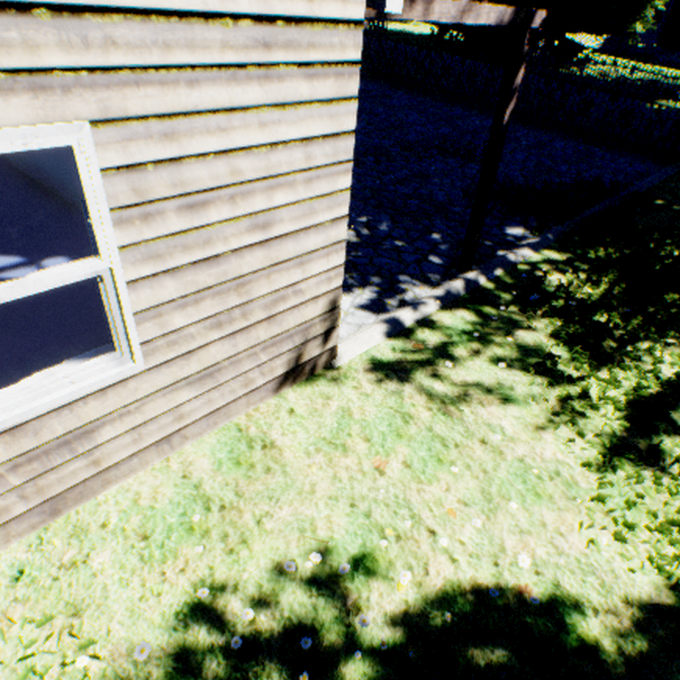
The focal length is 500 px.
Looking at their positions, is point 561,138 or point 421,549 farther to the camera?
point 561,138

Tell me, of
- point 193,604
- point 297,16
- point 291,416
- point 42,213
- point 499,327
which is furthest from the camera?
point 42,213

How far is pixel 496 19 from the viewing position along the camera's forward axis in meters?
5.48

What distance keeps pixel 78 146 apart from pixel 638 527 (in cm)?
477

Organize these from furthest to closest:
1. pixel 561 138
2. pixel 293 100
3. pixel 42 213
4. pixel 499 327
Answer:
pixel 561 138 > pixel 42 213 > pixel 499 327 > pixel 293 100

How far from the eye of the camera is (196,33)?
3051mm

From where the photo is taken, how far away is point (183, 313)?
379 centimetres

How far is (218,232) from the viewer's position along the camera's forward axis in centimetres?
371

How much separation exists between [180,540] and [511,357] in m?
4.15

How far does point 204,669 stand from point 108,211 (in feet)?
9.08

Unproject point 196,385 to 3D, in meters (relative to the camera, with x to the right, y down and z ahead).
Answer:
(-1.16, 0.39, 4.18)

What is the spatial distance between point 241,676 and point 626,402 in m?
4.68

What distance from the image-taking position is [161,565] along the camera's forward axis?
3.47 m

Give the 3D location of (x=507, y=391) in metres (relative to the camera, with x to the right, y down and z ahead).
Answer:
(1.85, 0.58, 5.34)

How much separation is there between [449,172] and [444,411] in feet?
27.3

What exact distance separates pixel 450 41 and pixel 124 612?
87.4 ft

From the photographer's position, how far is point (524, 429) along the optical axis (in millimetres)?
4861

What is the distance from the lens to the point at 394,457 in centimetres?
444

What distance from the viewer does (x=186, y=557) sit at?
353 centimetres

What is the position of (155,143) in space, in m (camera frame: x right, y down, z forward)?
(-1.05, -1.11, 3.13)

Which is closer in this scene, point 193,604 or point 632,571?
point 193,604

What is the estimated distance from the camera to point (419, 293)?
7017 millimetres

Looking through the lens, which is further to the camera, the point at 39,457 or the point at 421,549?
the point at 421,549
